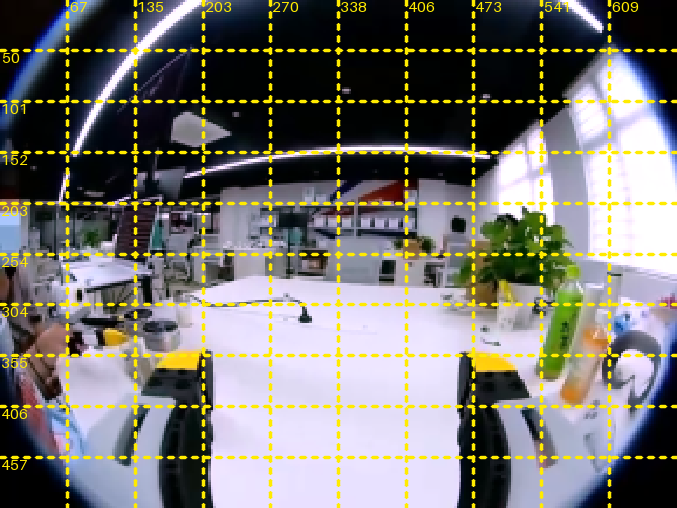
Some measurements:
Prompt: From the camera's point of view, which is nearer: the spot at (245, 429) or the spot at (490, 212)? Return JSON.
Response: {"estimate": "spot at (245, 429)"}

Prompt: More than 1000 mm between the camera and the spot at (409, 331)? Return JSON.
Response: {"estimate": false}

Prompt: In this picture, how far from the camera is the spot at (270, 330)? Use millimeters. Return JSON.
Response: {"estimate_mm": 520}

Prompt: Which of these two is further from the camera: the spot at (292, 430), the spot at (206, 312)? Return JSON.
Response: {"estimate": "spot at (206, 312)"}

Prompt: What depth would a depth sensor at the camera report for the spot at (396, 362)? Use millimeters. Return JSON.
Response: {"estimate_mm": 384}

